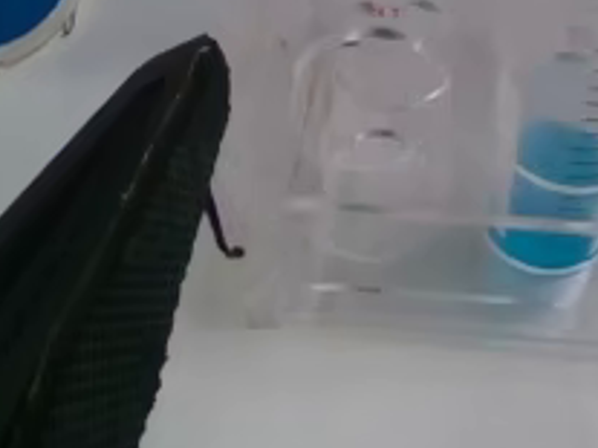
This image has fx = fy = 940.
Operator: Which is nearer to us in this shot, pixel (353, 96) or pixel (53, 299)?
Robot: pixel (53, 299)
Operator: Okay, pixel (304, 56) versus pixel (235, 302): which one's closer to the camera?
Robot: pixel (304, 56)
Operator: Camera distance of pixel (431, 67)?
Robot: 17.7 centimeters
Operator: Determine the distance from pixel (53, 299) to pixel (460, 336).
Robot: 14.6 centimeters
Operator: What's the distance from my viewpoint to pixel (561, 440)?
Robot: 20.5 centimeters
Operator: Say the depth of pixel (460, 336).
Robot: 21.7 centimeters
